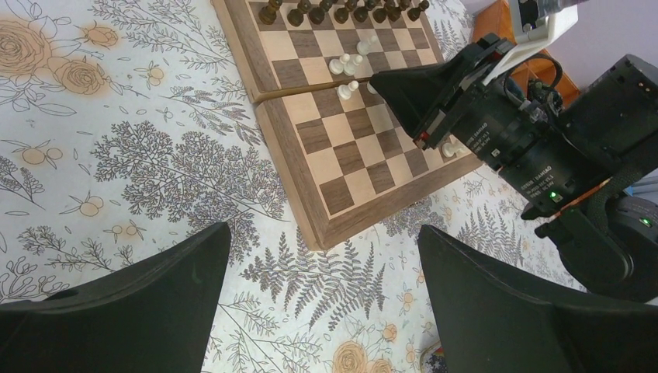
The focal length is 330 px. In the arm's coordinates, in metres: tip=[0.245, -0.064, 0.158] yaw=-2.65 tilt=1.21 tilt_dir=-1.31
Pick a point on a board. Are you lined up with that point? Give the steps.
Board: at (354, 170)
Spot straight below the gripper: (231, 254)
Gap right in the picture ≈ 0.109 m
Gap up in the picture ≈ 0.086 m
Picture right, in the arm's axes = (cos(yaw), sin(yaw)) = (cos(-2.65), sin(-2.65)) = (-0.882, -0.472)
Picture up, in the arm's axes = (-sin(yaw), cos(yaw)) = (0.472, -0.882)
Move = gap right × picture right + gap up × picture up = 0.109 × (-0.882, -0.472) + 0.086 × (0.472, -0.882) = (-0.056, -0.127) m
New position = tip + move = (0.245, -0.064) + (-0.056, -0.127) = (0.189, -0.191) m
Distance to move = √((-0.056)² + (-0.127)²) = 0.139 m
Lined up (within 0.02 m)? 0.139 ≥ 0.02, so no
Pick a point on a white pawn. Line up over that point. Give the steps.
White pawn: at (346, 88)
Spot straight below the gripper: (231, 254)
Gap right in the picture ≈ 0.094 m
Gap up in the picture ≈ 0.167 m
Picture right, in the arm's axes = (cos(yaw), sin(yaw)) = (cos(-2.65), sin(-2.65)) = (-0.882, -0.472)
Picture up, in the arm's axes = (-sin(yaw), cos(yaw)) = (0.472, -0.882)
Move = gap right × picture right + gap up × picture up = 0.094 × (-0.882, -0.472) + 0.167 × (0.472, -0.882) = (-0.004, -0.192) m
New position = tip + move = (0.245, -0.064) + (-0.004, -0.192) = (0.241, -0.256) m
Distance to move = √((-0.004)² + (-0.192)²) = 0.192 m
Already lined up (within 0.02 m)? 0.192 ≥ 0.02, so no
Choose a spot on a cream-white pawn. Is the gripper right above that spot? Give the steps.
Cream-white pawn: at (354, 61)
Spot straight below the gripper: (231, 254)
Gap right in the picture ≈ 0.097 m
Gap up in the picture ≈ 0.194 m
Picture right, in the arm's axes = (cos(yaw), sin(yaw)) = (cos(-2.65), sin(-2.65)) = (-0.882, -0.472)
Picture up, in the arm's axes = (-sin(yaw), cos(yaw)) = (0.472, -0.882)
Move = gap right × picture right + gap up × picture up = 0.097 × (-0.882, -0.472) + 0.194 × (0.472, -0.882) = (0.006, -0.217) m
New position = tip + move = (0.245, -0.064) + (0.006, -0.217) = (0.251, -0.281) m
Distance to move = √(0.006² + (-0.217)²) = 0.217 m
Lined up (within 0.02 m)? 0.217 ≥ 0.02, so no
